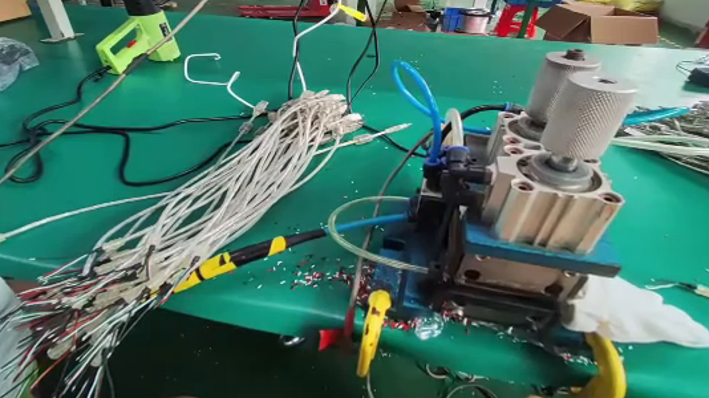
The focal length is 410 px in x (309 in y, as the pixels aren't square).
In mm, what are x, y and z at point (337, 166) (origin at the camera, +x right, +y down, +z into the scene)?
(-22, -62, 561)

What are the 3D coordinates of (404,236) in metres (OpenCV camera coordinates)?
(0.049, 0.044, 0.436)

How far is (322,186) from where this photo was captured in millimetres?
527

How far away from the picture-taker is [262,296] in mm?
400

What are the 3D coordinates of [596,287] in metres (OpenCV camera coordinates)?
(0.161, 0.073, 0.308)

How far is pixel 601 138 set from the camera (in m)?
0.19

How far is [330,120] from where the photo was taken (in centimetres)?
60.7

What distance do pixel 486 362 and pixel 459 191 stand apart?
20.0 cm

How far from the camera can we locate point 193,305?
0.41m

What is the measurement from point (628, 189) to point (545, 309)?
335 millimetres

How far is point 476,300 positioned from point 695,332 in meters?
0.16

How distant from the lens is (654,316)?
32.0cm

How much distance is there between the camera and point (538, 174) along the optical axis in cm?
22.7

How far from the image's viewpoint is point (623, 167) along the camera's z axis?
23.10 inches

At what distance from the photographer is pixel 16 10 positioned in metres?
1.20
